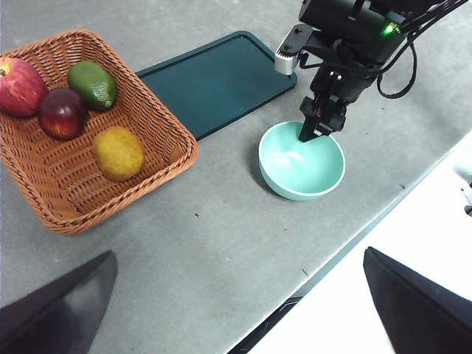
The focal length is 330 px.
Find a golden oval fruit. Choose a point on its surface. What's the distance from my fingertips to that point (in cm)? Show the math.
Where the fingertips would meet: pixel (244, 257), depth ≈ 12.3 cm
Golden oval fruit: pixel (118, 153), depth ≈ 41.2 cm
Ahead = object depth − fingertip depth = 41.2 − 12.3 = 28.9 cm
Right of the fingertips ≈ -15.2 cm
Down from the fingertips ≈ -5.9 cm
Straight-line distance = √(ahead² + right² + down²) = √(28.9² + (-15.2)² + (-5.9)²) = 33.2 cm
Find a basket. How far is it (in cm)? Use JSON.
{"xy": [45, 199], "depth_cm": 37.0}
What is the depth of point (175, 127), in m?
0.435
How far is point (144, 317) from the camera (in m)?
0.375
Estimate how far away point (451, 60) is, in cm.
71.3
